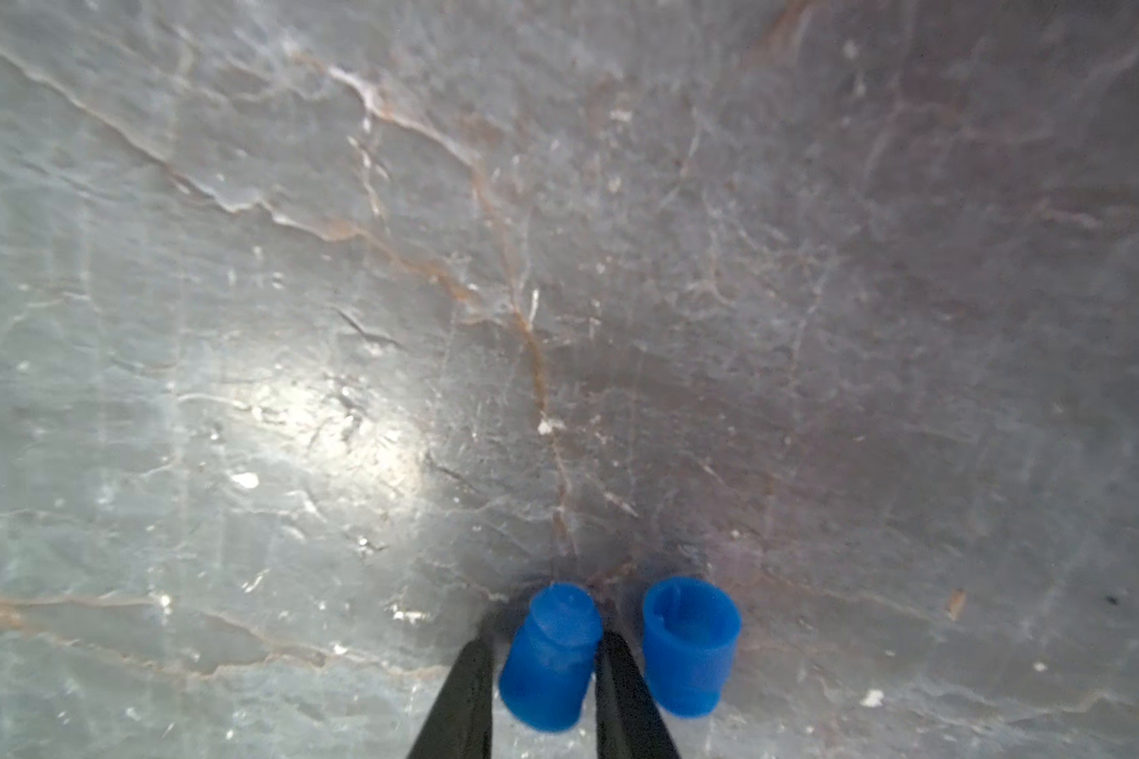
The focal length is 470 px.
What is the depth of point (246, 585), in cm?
9.7
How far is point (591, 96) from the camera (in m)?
0.07
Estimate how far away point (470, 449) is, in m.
0.09
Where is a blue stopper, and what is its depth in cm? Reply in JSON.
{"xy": [550, 661], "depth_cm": 8.5}
